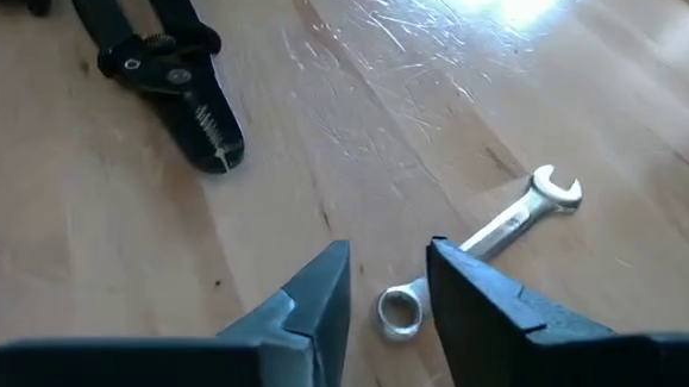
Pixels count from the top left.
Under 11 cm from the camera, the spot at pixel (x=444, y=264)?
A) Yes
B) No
A) Yes
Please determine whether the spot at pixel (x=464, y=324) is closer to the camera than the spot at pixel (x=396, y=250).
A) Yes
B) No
A) Yes
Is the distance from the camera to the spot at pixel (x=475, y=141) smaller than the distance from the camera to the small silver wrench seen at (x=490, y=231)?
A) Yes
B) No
B) No
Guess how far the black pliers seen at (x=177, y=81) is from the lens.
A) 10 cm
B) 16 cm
B) 16 cm
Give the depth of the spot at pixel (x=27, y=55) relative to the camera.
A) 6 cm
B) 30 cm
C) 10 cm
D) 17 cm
D) 17 cm
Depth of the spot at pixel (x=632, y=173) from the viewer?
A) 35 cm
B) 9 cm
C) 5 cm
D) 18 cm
D) 18 cm
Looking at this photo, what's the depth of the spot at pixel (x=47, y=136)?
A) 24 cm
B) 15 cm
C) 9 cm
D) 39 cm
B) 15 cm
